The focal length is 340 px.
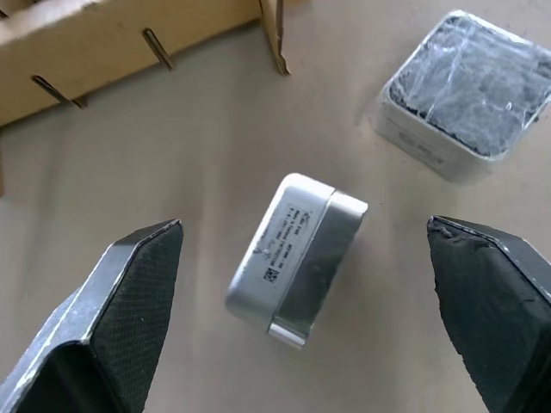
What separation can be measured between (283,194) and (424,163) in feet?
0.214

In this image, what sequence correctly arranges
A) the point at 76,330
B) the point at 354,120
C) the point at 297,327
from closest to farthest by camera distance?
the point at 76,330, the point at 297,327, the point at 354,120

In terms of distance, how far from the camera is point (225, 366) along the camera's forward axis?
0.357 feet

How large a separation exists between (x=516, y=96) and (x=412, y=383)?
0.093 metres

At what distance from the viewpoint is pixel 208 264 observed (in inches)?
5.11

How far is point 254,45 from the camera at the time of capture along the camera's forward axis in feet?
0.497

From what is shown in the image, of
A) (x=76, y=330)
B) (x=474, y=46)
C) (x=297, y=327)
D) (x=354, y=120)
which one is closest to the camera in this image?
(x=76, y=330)

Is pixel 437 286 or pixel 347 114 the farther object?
pixel 347 114

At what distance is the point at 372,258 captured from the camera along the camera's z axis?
0.387 feet

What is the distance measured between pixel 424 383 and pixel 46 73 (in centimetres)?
17.5

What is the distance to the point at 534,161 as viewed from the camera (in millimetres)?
121

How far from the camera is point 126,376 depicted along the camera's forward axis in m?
0.064

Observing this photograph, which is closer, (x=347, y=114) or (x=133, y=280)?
(x=133, y=280)

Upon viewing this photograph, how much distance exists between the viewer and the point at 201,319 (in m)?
0.122

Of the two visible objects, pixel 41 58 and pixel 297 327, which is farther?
pixel 41 58

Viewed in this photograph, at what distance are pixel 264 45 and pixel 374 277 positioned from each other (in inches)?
4.30

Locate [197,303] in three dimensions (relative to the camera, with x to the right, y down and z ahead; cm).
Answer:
(-2.7, 3.6, 12.5)

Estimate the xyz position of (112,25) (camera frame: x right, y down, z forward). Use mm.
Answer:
(-58, -66, 123)

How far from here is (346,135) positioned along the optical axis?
13.5 centimetres

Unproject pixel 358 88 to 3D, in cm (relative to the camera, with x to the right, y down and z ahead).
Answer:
(3.6, -4.8, 13.9)

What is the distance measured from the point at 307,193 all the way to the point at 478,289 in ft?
0.147

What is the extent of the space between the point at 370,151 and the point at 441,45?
0.137 feet

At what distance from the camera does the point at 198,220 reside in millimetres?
135
